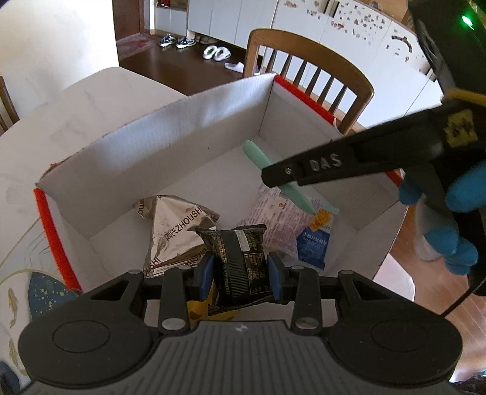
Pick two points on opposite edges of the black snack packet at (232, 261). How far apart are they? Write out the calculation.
True size ≈ 4.7 cm
Opposite edges: (230, 230), (236, 306)
Size in the image = sqrt((236 - 230)^2 + (306 - 230)^2) = 76 px
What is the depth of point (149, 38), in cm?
203.4
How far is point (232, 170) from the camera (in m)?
0.29
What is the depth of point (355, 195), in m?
0.25
